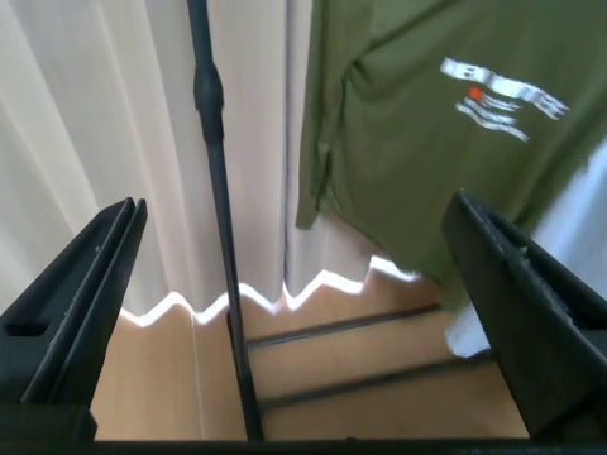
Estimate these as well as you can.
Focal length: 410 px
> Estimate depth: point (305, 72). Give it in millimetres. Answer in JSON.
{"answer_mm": 676}
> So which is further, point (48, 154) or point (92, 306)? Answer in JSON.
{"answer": "point (48, 154)"}
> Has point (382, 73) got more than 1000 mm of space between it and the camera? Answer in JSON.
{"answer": false}
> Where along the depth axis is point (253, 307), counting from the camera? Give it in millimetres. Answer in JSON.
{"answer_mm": 1190}
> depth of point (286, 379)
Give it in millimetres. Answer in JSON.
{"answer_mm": 1062}
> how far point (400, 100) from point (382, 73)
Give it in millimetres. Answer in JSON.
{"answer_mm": 45}
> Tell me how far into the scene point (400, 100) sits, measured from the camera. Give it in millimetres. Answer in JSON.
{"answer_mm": 592}
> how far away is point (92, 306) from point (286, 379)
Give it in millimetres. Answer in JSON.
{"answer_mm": 1019}
